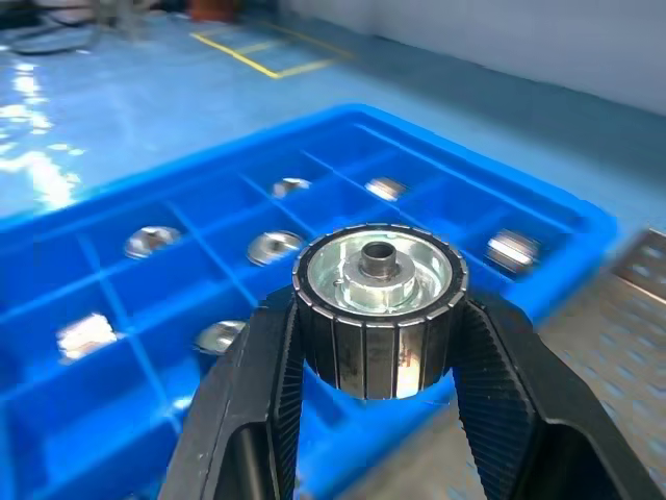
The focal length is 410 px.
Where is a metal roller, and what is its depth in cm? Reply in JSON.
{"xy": [380, 286], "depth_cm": 7.9}
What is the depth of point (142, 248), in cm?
25.7
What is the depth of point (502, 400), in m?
0.067
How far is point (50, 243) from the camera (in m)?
0.243
